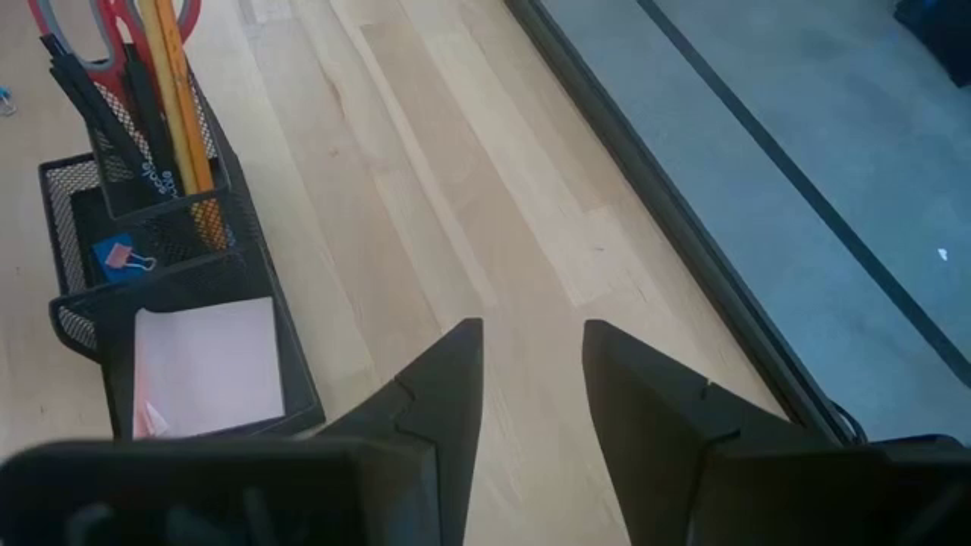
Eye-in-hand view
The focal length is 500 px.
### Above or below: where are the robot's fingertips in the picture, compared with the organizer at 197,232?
below

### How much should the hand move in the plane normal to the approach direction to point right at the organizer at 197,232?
left: 17.0 centimeters and down: 2.0 centimeters

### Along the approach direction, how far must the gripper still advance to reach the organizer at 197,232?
16.6 centimeters

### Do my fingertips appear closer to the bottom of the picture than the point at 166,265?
yes

